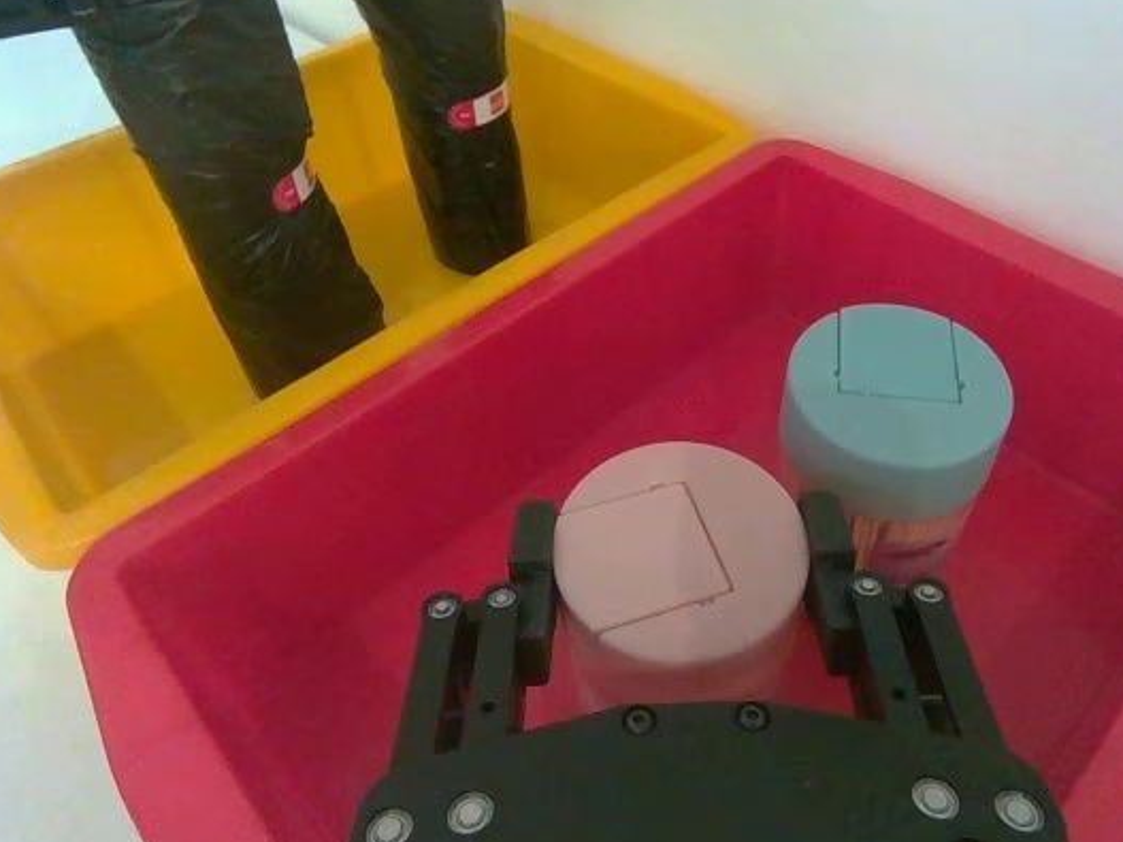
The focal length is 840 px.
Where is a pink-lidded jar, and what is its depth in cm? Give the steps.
Location: (678, 570)
Endpoints: (556, 580), (807, 565)
Apparent span = sqrt((807 - 556)**2 + (580 - 565)**2) = 251 px
True span ~ 4.7 cm
Depth = focal length * true span / apparent span = 840 * 4.7 / 251 = 15.7 cm
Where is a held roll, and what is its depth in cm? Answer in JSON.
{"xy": [205, 90], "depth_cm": 20.4}
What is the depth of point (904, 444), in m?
0.172
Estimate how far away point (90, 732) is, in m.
0.219
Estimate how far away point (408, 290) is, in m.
0.334
